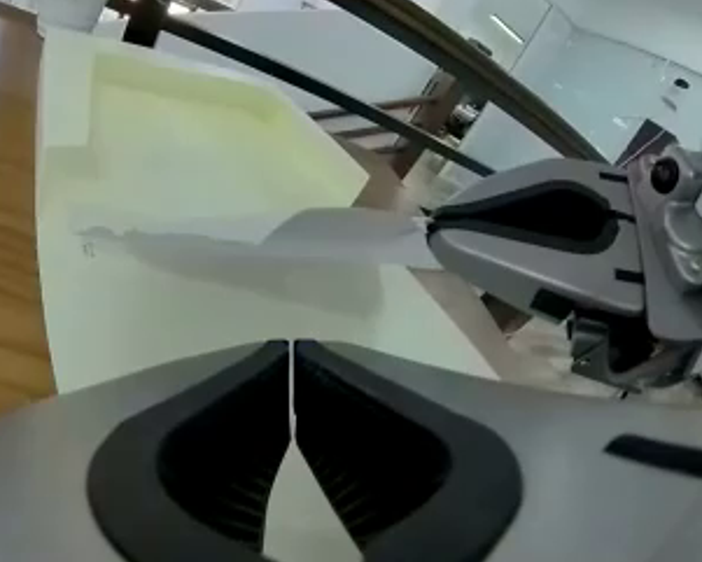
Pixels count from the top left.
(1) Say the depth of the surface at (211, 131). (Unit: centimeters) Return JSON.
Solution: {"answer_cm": 35.2}
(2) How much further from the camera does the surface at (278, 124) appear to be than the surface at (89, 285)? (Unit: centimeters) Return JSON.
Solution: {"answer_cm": 24.3}
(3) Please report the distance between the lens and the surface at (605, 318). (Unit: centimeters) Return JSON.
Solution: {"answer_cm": 15.7}
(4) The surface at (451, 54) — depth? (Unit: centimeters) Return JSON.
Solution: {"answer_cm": 59.8}
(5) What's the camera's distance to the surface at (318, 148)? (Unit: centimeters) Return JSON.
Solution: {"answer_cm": 39.3}
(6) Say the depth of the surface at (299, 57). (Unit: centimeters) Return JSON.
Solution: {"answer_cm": 166.6}
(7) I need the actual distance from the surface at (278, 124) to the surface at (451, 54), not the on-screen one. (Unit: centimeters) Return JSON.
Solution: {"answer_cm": 42.6}
